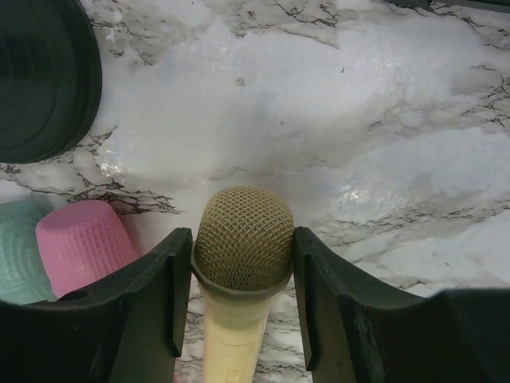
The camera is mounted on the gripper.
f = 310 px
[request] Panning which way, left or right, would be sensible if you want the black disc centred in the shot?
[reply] left
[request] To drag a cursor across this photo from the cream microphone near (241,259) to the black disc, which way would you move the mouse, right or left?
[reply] left
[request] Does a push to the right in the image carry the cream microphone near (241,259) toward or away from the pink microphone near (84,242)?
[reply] away from
